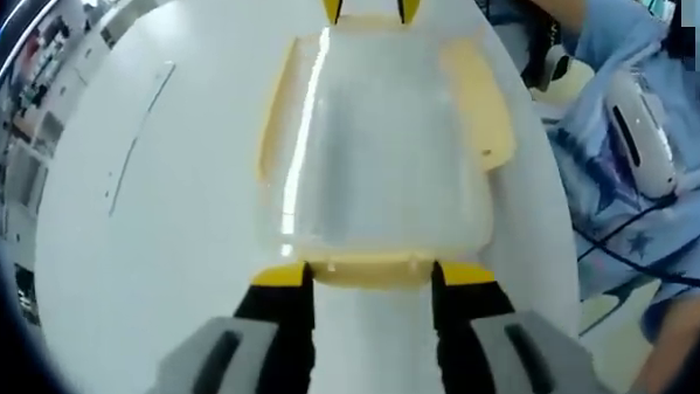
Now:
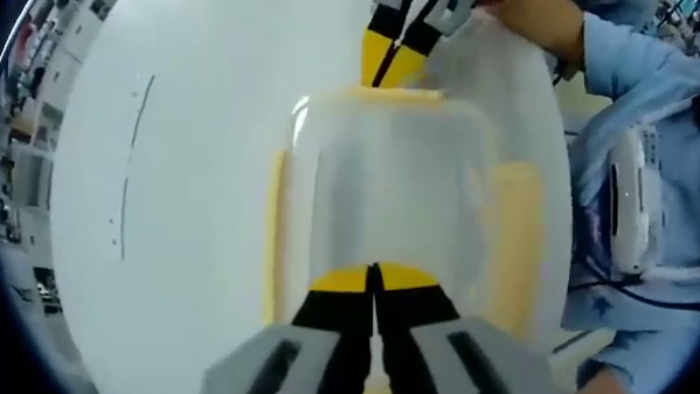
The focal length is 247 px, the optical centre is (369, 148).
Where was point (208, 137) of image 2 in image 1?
[222, 95]
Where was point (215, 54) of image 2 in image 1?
[233, 45]
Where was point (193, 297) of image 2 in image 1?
[174, 234]
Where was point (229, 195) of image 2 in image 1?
[233, 132]
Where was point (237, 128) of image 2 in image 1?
[248, 86]
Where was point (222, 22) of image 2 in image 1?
[239, 27]
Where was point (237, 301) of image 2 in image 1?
[220, 228]
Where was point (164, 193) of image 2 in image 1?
[170, 142]
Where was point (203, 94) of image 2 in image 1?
[221, 69]
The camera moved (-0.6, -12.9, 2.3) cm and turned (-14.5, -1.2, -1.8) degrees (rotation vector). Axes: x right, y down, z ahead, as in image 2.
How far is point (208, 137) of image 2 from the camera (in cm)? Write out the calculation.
Match in image 1: (222, 95)
Lens distortion: too large to triangulate
Estimated depth ≈ 22.7 cm
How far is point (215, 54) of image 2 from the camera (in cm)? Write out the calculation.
Match in image 1: (233, 45)
Lens distortion: too large to triangulate
Estimated depth ≈ 25.9 cm
